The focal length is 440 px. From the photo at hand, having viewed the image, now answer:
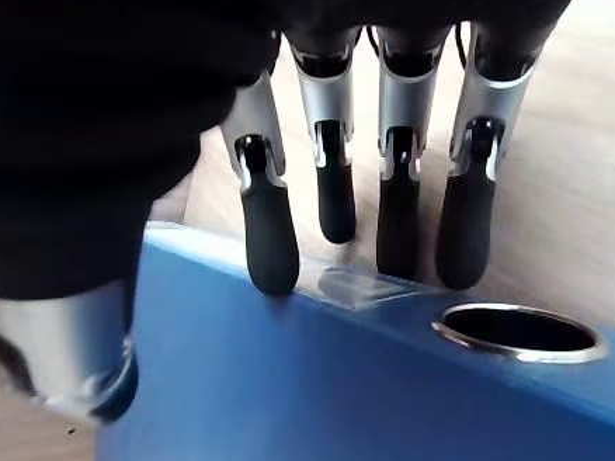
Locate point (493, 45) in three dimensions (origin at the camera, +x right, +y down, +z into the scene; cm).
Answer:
(4.1, -4.0, 10.3)

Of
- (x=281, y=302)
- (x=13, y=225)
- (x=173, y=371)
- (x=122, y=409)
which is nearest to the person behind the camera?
(x=13, y=225)

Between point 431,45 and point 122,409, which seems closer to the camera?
point 122,409

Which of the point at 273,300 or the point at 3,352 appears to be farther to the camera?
the point at 273,300

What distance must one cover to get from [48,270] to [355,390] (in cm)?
6.7

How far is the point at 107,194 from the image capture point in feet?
0.192

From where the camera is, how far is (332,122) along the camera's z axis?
0.150 meters

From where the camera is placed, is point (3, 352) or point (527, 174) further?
point (527, 174)

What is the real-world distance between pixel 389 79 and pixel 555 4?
5.5cm

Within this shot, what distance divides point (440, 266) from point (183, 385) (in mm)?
101

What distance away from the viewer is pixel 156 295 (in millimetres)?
173

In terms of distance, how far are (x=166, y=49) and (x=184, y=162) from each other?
0.017 meters

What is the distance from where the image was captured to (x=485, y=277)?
0.490ft

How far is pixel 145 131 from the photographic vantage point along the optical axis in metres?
0.056

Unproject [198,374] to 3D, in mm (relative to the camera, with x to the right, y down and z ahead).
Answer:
(-38, 50, 150)

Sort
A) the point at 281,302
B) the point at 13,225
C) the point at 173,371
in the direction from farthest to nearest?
the point at 173,371 > the point at 281,302 > the point at 13,225

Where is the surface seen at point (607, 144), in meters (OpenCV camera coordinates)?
(0.086, -0.024, 0.131)

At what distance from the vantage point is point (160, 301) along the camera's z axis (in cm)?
17.1

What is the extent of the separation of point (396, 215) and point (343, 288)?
1.57 inches

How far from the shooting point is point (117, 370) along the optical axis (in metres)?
0.080

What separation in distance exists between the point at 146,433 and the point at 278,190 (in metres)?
0.130

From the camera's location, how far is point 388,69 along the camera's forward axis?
132 mm

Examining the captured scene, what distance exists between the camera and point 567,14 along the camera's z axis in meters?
0.141
